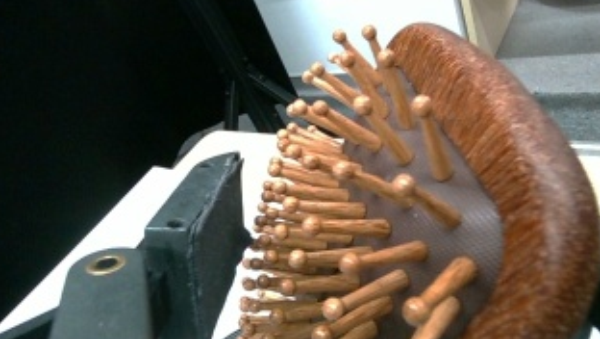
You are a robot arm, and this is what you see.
how far is it the point at x=597, y=114 to the point at x=112, y=45
(Unit: centimetres) Digits only.

145

Tell me which of the point at x=241, y=122 and the point at x=97, y=139 is more distant from the lens.

point at x=241, y=122

What's the as-the-crow-flies distance from the point at x=97, y=139 to the point at x=541, y=41 (centimetres)? Digits only.

153

